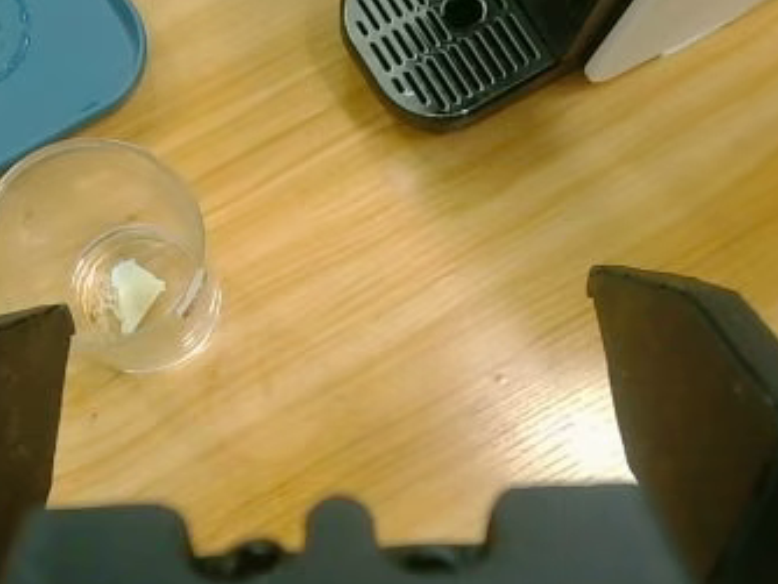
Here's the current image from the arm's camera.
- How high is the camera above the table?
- 30.2 centimeters
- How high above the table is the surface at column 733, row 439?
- 22.3 centimeters
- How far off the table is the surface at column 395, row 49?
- 2.4 centimeters
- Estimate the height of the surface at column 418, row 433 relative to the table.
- 0.0 centimeters
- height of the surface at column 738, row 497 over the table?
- 22.4 centimeters
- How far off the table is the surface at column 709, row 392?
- 21.9 centimeters
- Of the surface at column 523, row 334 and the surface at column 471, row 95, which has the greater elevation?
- the surface at column 471, row 95
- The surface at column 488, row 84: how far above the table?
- 2.5 centimeters
